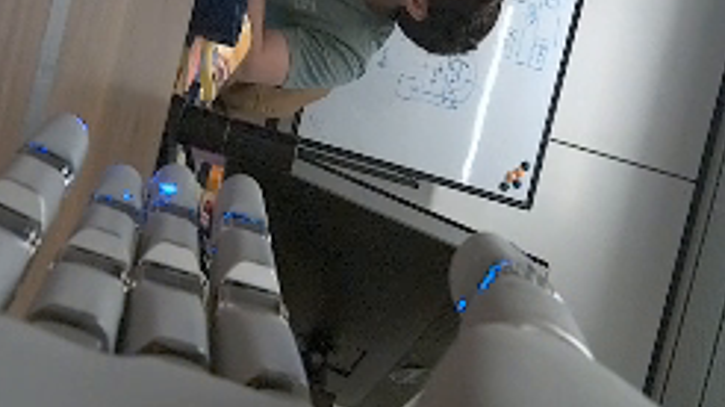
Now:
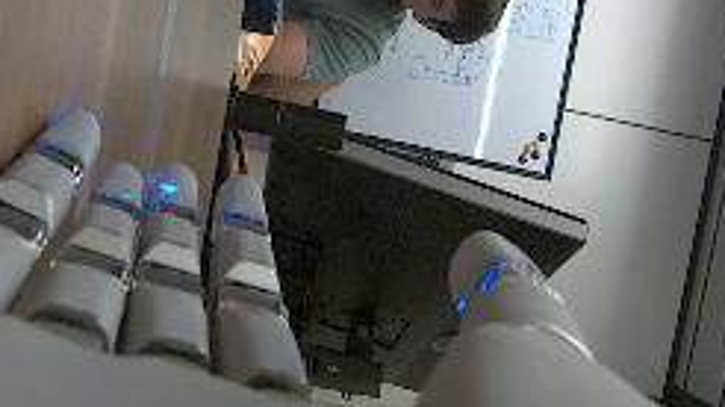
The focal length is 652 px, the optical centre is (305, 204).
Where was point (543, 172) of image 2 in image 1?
[525, 202]
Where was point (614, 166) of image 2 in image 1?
[595, 201]
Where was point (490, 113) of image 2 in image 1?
[478, 137]
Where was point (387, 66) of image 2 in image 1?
[373, 81]
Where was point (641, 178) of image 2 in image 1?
[621, 215]
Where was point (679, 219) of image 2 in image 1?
[658, 257]
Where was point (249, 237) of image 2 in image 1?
on the gripper
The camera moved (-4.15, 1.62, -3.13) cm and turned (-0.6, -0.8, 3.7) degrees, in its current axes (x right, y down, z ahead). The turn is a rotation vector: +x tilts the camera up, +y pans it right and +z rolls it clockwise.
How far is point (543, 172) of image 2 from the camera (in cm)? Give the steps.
In image 1: (525, 202)
Lens distortion: small
With the camera's turn undone = (525, 202) rotated by (0.6, 0.8, -3.7) degrees = (534, 181)
Disparity in x = 534 - 543 = -9 px, too small to triangulate
Estimated depth ≈ 211.0 cm
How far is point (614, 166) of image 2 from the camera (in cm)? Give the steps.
In image 1: (595, 201)
Lens distortion: small
With the camera's turn undone = (595, 201) rotated by (0.6, 0.8, -3.7) degrees = (605, 175)
Disparity in x = 605 - 614 = -9 px, too small to triangulate
Estimated depth ≈ 236.0 cm
